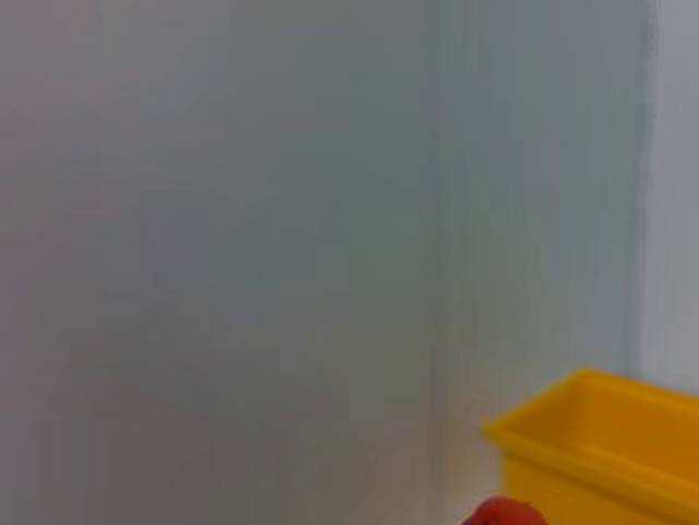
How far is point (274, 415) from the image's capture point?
0.35 metres

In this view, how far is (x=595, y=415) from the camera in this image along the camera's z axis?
1.608ft

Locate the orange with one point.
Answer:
(505, 512)

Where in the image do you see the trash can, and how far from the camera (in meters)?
(612, 436), 0.483 meters

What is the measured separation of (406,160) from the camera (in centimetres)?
40.6

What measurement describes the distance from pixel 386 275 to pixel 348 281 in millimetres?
35

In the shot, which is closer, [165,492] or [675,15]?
[165,492]

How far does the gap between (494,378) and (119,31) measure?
39.7 centimetres

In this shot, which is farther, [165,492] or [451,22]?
[451,22]

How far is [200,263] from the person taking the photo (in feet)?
0.98

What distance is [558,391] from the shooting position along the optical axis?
0.48 metres

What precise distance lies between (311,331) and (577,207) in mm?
355

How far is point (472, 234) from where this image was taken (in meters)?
0.48

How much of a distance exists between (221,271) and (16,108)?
0.11m

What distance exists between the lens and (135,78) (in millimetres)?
262

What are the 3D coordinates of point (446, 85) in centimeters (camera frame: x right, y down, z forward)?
(6.6, -11.4, 42.6)

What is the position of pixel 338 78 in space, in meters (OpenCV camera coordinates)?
(-0.002, -0.098, 0.349)

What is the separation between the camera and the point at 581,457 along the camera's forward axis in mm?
499

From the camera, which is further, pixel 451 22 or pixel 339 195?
pixel 451 22
